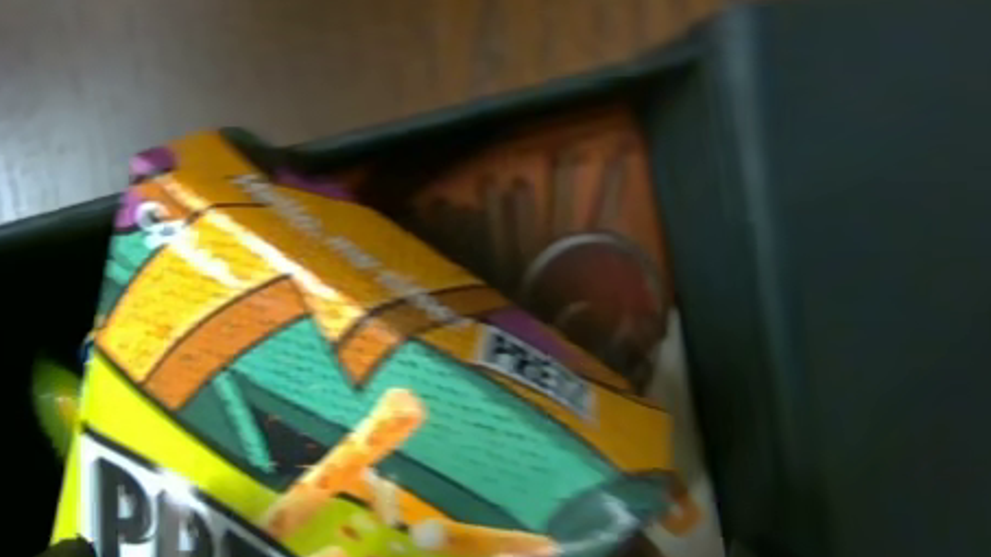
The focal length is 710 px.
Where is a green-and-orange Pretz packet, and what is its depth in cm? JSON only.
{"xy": [367, 466], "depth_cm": 9.7}
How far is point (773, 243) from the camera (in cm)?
11.0
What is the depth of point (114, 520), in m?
0.108
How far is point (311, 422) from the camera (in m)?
0.097
